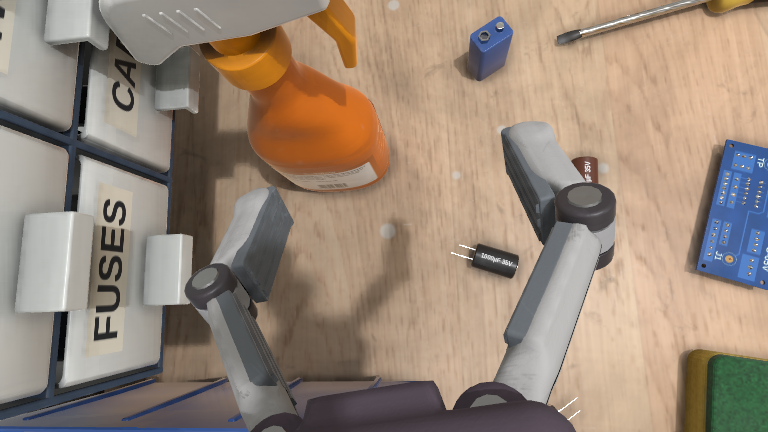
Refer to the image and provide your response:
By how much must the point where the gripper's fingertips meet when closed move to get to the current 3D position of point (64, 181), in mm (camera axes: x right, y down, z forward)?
(-112, -5, 21)

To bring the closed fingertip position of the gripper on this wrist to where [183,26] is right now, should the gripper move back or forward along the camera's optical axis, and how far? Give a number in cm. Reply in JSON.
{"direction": "forward", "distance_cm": 2.0}

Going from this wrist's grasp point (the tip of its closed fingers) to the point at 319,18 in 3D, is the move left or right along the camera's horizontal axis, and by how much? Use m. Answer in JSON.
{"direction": "left", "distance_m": 0.025}

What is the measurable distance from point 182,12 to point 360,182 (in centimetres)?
18.9

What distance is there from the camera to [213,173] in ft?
1.198

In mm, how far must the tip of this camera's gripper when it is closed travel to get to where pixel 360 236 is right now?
211

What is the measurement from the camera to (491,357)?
31.1 cm

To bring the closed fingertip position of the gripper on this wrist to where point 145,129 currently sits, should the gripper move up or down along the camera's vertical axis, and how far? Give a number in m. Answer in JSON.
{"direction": "up", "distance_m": 0.032}

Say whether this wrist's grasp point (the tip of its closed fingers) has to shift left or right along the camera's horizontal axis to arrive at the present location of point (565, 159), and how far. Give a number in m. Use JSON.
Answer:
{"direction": "right", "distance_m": 0.042}

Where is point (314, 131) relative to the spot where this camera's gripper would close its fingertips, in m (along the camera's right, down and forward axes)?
(-0.039, -0.039, 0.107)

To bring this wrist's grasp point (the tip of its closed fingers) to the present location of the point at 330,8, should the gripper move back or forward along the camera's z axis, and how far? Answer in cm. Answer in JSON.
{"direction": "forward", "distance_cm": 2.4}

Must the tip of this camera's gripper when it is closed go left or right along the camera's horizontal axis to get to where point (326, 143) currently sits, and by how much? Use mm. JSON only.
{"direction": "left", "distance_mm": 35}

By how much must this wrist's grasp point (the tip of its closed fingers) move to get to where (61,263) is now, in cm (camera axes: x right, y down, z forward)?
(-9.8, 2.1, 0.1)

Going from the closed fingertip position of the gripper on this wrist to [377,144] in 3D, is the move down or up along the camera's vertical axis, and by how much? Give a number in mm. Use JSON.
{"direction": "up", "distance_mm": 40}

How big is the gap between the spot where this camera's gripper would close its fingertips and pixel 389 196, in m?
0.211

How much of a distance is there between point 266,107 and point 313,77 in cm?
2.9

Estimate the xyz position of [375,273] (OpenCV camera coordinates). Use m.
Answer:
(-0.006, 0.044, 0.332)

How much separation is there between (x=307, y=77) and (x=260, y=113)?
1.20 inches

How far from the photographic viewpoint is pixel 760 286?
282 millimetres

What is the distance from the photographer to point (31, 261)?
0.432 feet
